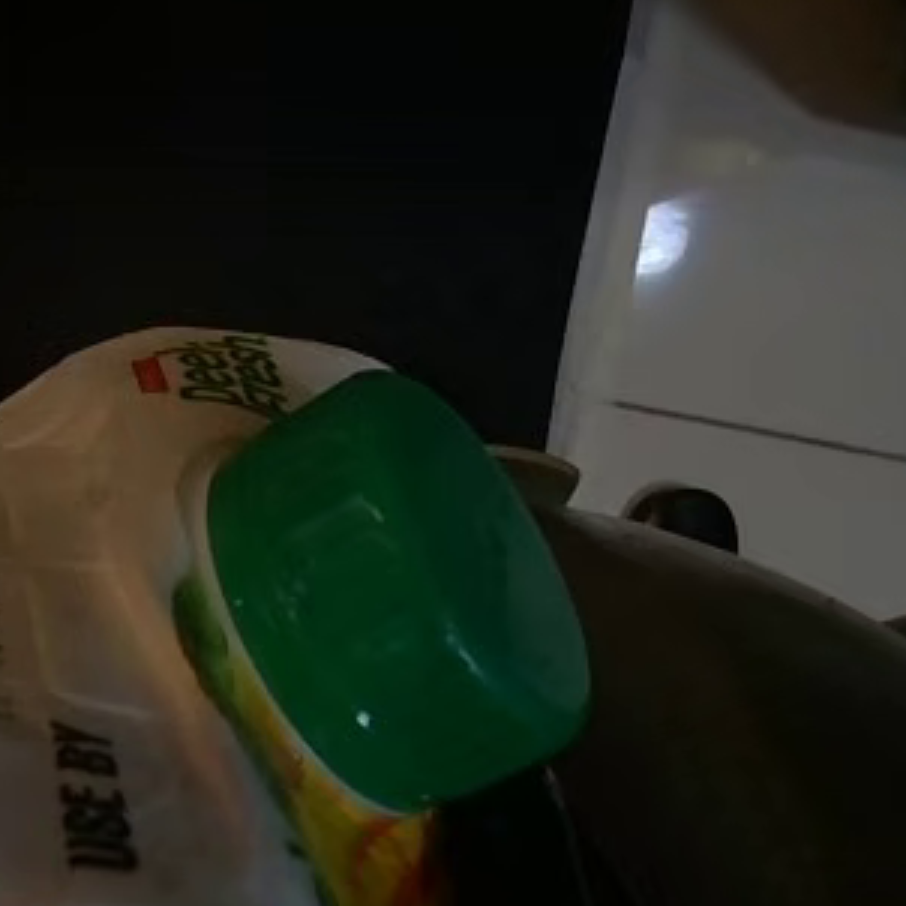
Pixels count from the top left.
Query: Which direction of camera yaw, right or left, would bring the carton at (121, 781) closer to the middle of the image?
Result: left
Query: After spinning the image half a turn, is the carton at (121, 781) on the right-hand side?
Result: yes
